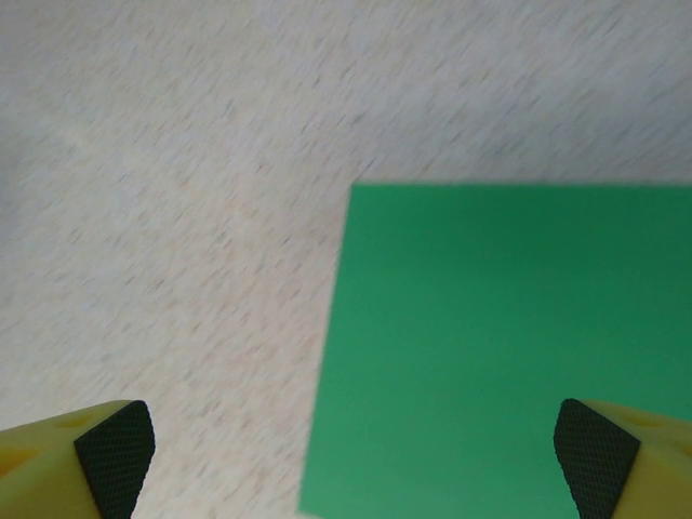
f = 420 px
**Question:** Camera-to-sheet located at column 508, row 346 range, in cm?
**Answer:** Approximately 20.7 cm.

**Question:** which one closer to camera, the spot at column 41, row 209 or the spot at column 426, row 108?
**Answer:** The spot at column 426, row 108.

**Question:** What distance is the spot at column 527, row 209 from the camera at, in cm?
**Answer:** Approximately 21.9 cm.

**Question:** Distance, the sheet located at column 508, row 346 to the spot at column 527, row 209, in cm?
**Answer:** Approximately 7.1 cm.

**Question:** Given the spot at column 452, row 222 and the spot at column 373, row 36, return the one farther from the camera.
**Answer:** The spot at column 373, row 36.

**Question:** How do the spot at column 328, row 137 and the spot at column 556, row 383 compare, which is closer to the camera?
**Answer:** The spot at column 556, row 383.

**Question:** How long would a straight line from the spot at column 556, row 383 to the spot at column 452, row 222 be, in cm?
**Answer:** Approximately 9.5 cm.

